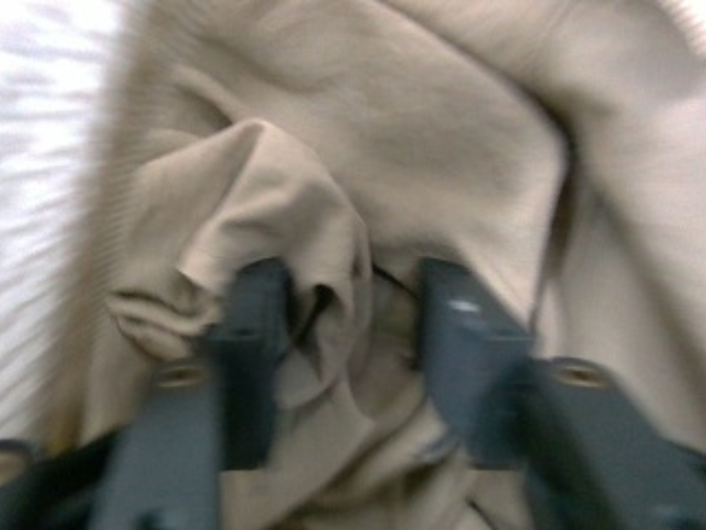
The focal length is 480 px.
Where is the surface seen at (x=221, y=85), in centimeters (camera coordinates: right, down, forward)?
(-2.8, -3.8, 9.8)

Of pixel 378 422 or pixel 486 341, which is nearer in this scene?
pixel 486 341

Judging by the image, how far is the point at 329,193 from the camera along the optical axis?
93mm

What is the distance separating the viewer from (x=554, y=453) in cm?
6.5

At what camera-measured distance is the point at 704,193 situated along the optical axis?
0.104 metres

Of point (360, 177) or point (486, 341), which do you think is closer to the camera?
point (486, 341)

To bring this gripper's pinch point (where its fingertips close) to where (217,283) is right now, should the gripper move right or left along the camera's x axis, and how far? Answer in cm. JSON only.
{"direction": "left", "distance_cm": 2.5}

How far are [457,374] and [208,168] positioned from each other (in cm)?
5.9

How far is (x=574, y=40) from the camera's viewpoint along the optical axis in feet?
0.323

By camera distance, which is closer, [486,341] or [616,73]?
[486,341]

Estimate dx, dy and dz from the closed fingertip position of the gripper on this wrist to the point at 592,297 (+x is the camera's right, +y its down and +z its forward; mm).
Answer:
(55, 0, 1)

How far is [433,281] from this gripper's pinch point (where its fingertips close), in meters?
0.028

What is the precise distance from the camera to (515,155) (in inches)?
3.87

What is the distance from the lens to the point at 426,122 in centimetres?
9.7

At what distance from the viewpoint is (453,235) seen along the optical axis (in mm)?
99

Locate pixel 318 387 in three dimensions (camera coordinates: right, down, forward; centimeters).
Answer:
(-0.7, 2.5, 9.6)

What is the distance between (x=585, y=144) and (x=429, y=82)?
0.036 meters

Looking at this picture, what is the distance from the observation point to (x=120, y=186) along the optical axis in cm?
9.3

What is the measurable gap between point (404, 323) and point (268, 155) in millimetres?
47

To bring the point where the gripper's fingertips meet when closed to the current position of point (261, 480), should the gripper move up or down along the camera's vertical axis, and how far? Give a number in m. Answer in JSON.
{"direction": "down", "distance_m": 0.036}

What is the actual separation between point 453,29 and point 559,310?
0.067 meters

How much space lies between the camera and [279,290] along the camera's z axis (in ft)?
0.287

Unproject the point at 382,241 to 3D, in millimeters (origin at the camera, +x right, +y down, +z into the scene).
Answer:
(6, -5, 99)

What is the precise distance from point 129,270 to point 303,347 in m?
0.039

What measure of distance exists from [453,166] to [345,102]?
0.025m
